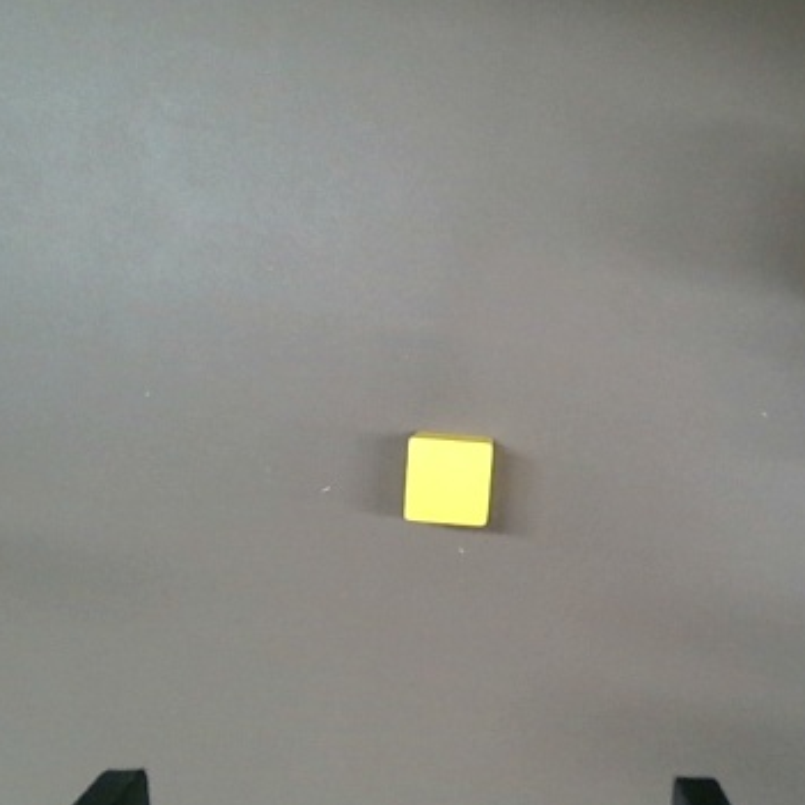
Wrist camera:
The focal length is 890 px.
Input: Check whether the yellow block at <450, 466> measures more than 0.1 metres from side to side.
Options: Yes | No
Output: No
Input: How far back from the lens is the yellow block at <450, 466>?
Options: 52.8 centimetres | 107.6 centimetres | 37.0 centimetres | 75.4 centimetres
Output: 52.8 centimetres
